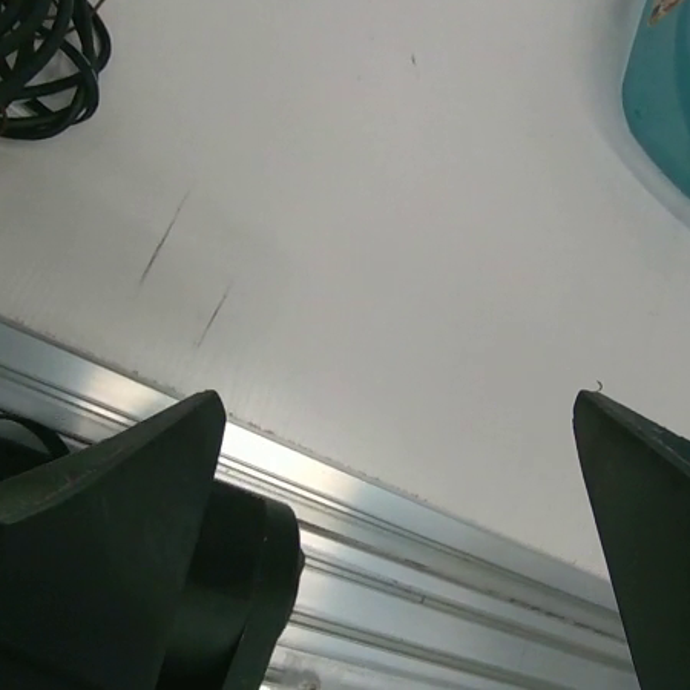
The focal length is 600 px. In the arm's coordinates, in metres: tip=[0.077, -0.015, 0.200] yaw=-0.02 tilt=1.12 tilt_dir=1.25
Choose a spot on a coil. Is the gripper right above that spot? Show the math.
Coil: at (0, 46)
Going straight down, the gripper lands at: (209, 411)
Gap right in the picture ≈ -0.102 m
Gap up in the picture ≈ 0.143 m
Picture right, in the arm's axes = (cos(yaw), sin(yaw)) = (cos(-0.02), sin(-0.02)) = (1.000, -0.020)
Picture up, in the arm's axes = (-sin(yaw), cos(yaw)) = (0.020, 1.000)
Move = gap right × picture right + gap up × picture up = -0.102 × (1.000, -0.020) + 0.143 × (0.020, 1.000) = (-0.099, 0.145) m
New position = tip + move = (0.077, -0.015) + (-0.099, 0.145) = (-0.022, 0.130) m
Distance to move = √((-0.099)² + 0.145²) = 0.176 m
Lined up (within 0.02 m)? 0.176 ≥ 0.02, so no
